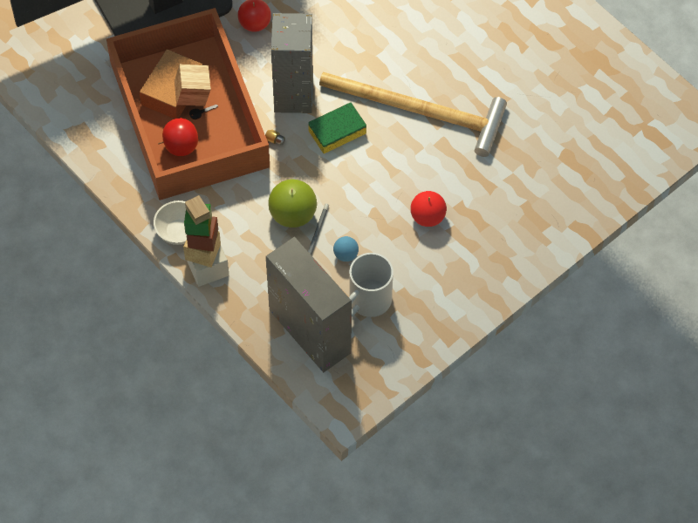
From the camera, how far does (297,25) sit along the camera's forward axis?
3.465 m

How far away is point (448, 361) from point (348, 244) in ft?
0.852

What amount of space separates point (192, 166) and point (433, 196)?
0.409 meters

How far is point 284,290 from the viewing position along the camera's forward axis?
3.282 metres

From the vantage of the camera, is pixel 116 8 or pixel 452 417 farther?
pixel 452 417

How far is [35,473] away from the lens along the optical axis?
428.3cm

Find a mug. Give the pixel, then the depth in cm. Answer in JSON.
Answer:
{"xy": [371, 284], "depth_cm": 344.6}

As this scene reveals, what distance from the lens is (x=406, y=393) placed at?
3.355 meters

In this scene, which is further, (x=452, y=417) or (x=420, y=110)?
(x=452, y=417)

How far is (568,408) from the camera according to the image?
435.8 centimetres

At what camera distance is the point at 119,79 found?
3589 millimetres

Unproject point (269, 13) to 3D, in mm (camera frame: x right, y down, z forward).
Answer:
(-142, -442, 3665)

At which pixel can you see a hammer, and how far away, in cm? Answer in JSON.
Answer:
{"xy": [427, 108], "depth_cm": 358.9}

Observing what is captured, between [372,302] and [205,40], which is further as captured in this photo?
[205,40]

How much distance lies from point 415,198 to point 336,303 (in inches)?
13.28

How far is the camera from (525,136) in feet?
11.781

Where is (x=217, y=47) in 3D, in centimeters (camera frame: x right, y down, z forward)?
(-23.4, -38.2, 367.4)

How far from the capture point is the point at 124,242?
14.910 ft

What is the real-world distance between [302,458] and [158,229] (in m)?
0.973
